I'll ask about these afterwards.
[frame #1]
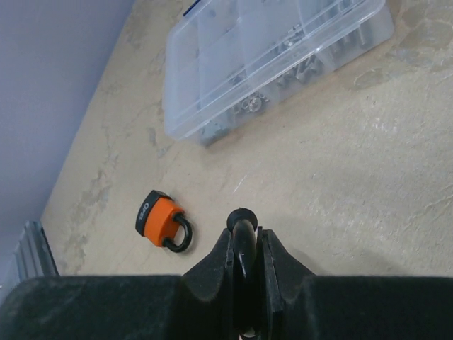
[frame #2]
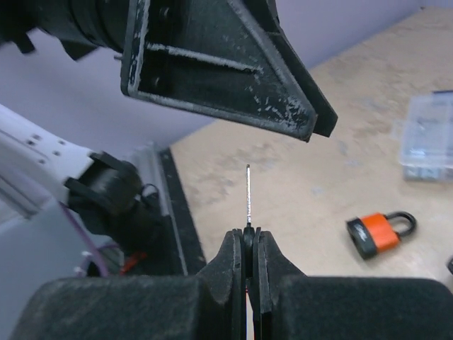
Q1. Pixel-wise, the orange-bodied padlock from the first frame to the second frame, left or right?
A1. right

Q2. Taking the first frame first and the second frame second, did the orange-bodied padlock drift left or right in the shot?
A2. right

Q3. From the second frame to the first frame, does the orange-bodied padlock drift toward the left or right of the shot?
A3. left

